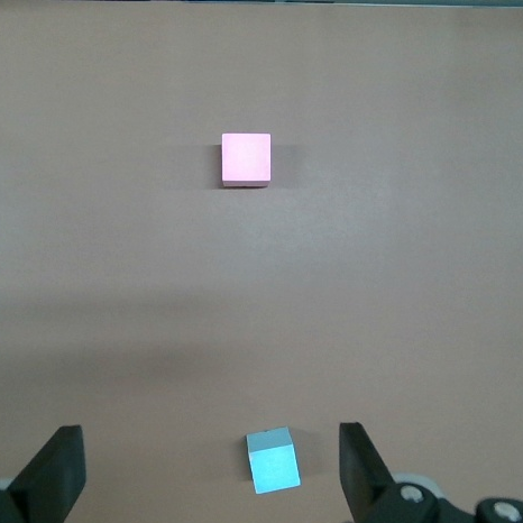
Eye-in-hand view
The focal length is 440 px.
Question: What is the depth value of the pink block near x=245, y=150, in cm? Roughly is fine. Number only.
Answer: 55

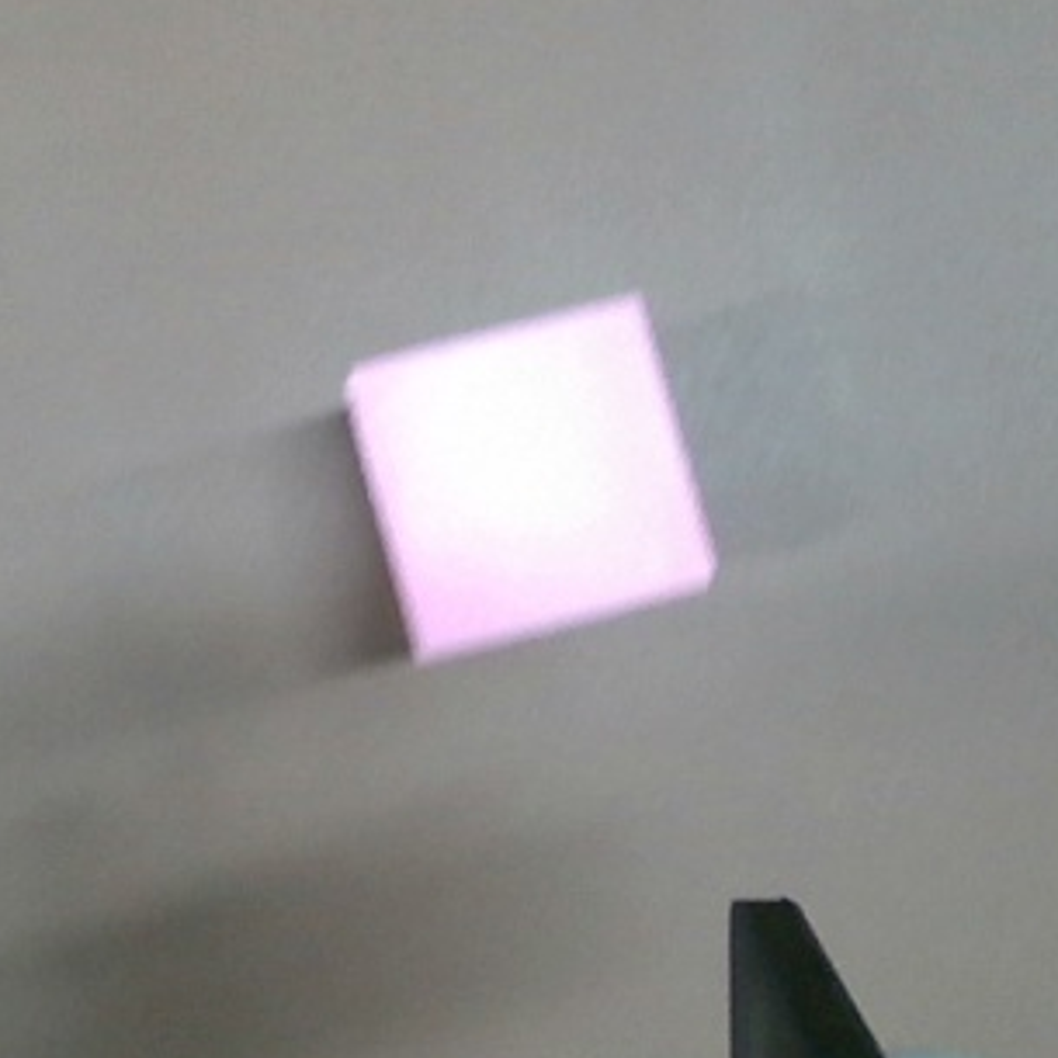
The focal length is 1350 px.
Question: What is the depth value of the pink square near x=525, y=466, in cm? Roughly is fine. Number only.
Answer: 27

